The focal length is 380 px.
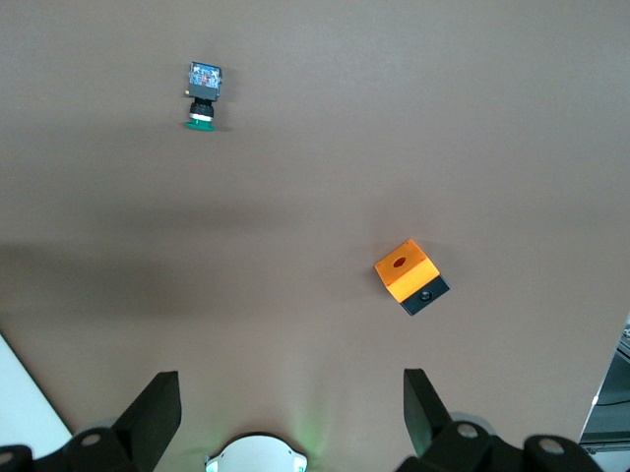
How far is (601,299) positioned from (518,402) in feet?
0.83

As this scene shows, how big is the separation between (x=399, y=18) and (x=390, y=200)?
23.9 cm

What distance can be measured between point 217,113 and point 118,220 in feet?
0.69

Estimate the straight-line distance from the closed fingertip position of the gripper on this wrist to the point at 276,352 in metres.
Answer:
0.51

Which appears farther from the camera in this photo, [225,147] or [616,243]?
[616,243]

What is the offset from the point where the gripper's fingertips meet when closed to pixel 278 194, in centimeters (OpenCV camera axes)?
(-4.5, -12.2, 38.3)

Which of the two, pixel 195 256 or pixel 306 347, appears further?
pixel 306 347

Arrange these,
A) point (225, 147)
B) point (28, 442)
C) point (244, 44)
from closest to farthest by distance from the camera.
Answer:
point (244, 44) < point (225, 147) < point (28, 442)

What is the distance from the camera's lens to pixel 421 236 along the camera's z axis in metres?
0.59

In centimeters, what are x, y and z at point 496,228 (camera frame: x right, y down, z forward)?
(28.3, -1.4, 59.9)

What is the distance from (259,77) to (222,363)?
45.6 cm

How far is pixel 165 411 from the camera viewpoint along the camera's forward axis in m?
0.14

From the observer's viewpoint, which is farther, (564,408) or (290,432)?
(564,408)

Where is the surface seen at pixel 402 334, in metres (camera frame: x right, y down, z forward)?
(0.147, 0.168, 0.658)

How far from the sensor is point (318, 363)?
663mm

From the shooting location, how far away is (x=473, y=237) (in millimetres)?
601

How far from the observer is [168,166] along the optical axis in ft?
1.70

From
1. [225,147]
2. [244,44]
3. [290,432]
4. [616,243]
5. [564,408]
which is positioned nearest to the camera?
[244,44]

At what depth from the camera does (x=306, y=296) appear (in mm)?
612

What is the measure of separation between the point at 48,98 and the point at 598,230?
0.82 metres

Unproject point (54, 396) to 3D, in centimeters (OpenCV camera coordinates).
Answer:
(-44.1, 26.8, 63.3)

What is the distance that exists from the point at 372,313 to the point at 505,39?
17.33 inches

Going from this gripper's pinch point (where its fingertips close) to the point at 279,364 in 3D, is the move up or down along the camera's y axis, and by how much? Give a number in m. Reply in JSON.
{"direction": "down", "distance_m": 0.159}

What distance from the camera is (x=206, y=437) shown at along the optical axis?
27.63 inches

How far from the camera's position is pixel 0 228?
0.53m

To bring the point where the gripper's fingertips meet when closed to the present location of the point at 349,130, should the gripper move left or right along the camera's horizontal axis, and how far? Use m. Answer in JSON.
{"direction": "right", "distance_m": 0.056}

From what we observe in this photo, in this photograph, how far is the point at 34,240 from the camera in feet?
1.76
